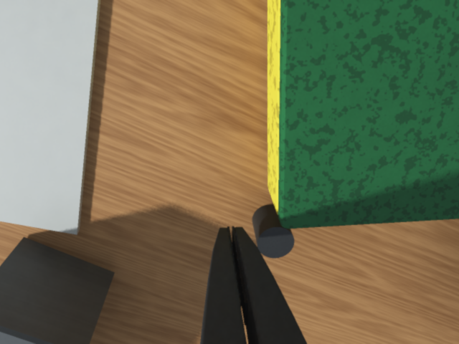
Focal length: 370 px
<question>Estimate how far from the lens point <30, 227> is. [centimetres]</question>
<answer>16.3 cm</answer>
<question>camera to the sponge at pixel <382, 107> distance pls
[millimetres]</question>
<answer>116 mm</answer>
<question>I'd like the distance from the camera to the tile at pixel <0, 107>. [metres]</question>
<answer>0.137 m</answer>
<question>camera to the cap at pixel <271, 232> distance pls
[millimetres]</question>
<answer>148 mm</answer>
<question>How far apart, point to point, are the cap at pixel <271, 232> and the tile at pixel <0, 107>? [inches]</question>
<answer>4.6 in</answer>
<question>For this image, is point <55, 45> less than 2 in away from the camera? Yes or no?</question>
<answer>no</answer>
